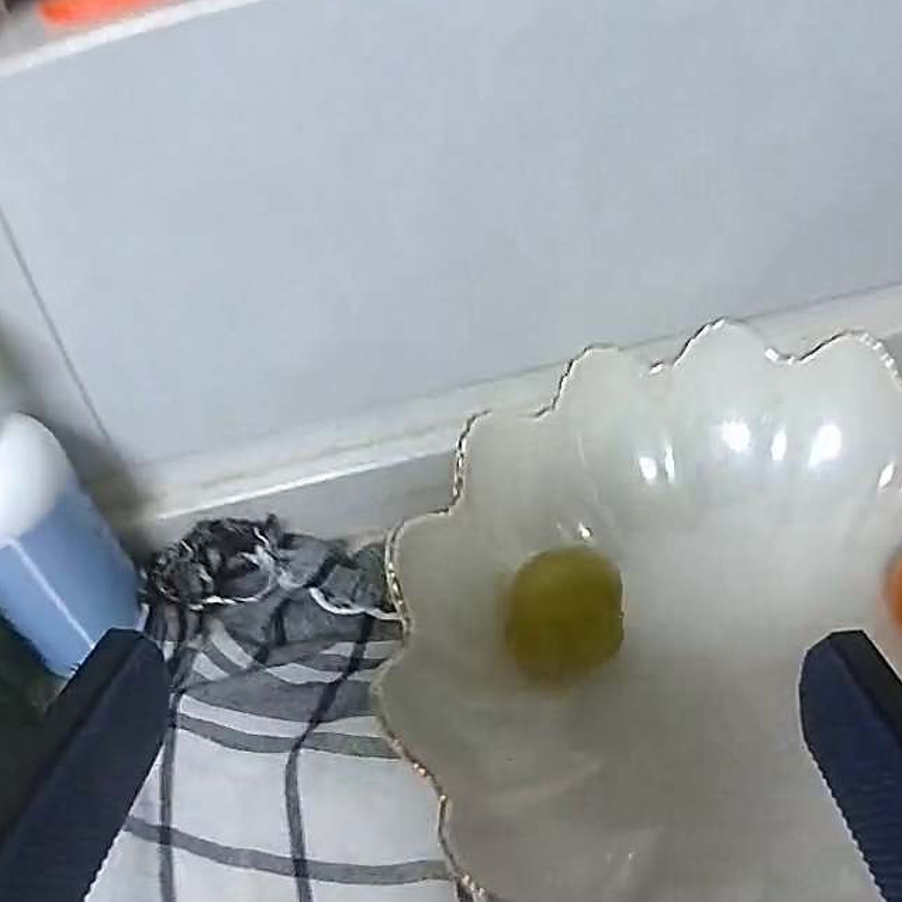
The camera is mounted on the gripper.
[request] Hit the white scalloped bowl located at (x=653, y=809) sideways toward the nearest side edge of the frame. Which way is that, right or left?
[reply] right
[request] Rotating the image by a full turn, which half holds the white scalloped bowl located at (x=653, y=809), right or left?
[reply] right
